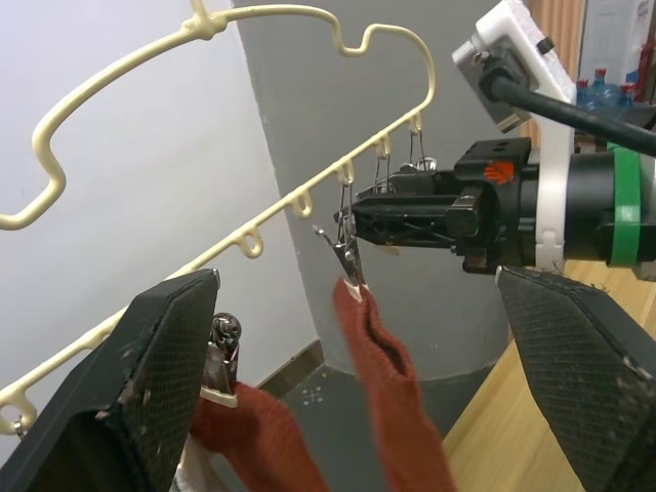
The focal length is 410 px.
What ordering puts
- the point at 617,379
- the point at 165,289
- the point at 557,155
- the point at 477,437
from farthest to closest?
the point at 477,437, the point at 557,155, the point at 165,289, the point at 617,379

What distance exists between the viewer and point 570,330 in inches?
2.89

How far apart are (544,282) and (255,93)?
96.6cm

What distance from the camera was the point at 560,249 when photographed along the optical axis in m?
0.170

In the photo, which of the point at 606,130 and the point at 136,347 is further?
the point at 606,130

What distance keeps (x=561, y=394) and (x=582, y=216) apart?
0.375 feet

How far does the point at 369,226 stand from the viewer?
7.96 inches

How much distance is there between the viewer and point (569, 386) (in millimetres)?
74

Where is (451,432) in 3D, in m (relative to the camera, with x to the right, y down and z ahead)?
(0.116, 0.170, 0.349)

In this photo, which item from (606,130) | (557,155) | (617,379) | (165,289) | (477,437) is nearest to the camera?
(617,379)

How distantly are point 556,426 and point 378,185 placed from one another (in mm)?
150

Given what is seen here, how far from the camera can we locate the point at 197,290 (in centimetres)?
8.8

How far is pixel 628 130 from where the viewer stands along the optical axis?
116 mm

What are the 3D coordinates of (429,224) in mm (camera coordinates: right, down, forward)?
(51, -7, 186)

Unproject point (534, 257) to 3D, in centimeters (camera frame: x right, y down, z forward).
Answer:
(9.6, 0.8, 17.8)

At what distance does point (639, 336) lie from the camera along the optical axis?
0.209 feet

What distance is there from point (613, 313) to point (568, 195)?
4.52 inches

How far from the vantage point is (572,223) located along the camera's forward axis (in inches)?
6.57

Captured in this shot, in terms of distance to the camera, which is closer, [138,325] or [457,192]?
[138,325]

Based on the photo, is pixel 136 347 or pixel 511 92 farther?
pixel 511 92

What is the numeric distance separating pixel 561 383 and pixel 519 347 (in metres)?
0.019

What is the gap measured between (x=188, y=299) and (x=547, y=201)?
154 millimetres

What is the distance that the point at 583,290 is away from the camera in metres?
0.076
